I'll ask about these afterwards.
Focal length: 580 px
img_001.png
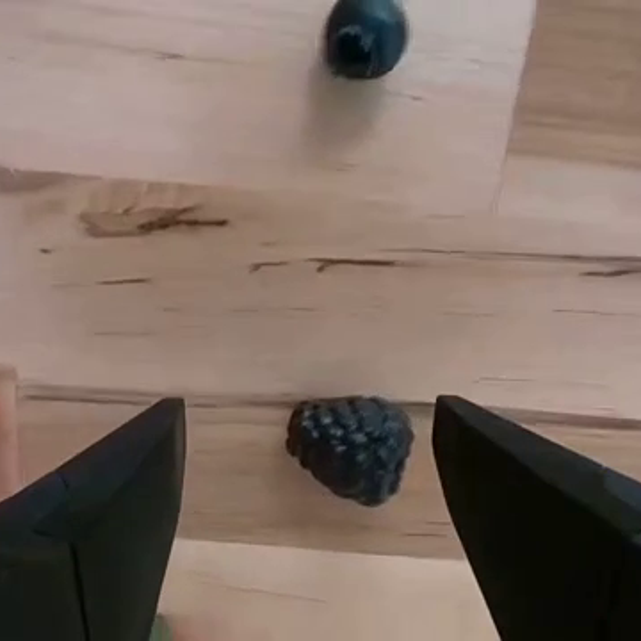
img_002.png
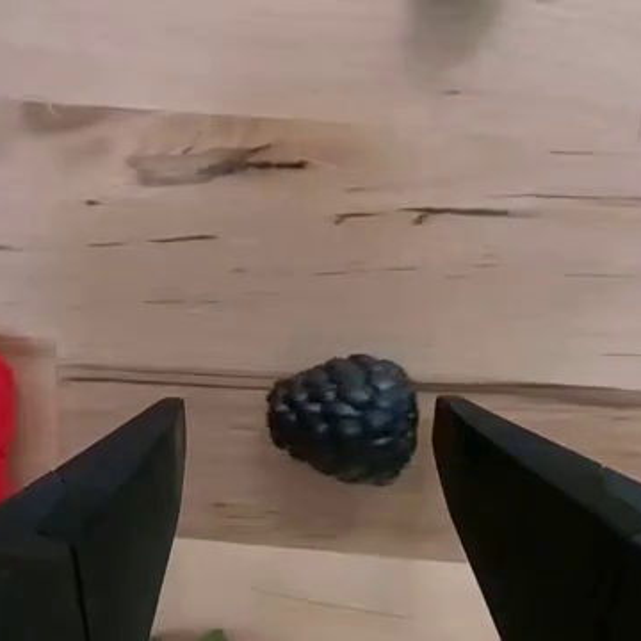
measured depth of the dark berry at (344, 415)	10.5cm.
